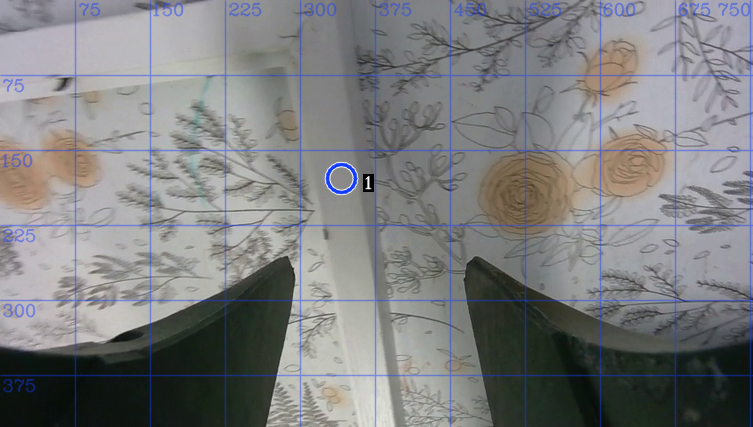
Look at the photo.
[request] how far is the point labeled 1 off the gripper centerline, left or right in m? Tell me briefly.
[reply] Roughly 0.015 m to the left.
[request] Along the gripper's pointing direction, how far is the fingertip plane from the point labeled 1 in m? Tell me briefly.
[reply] 0.036 m forward.
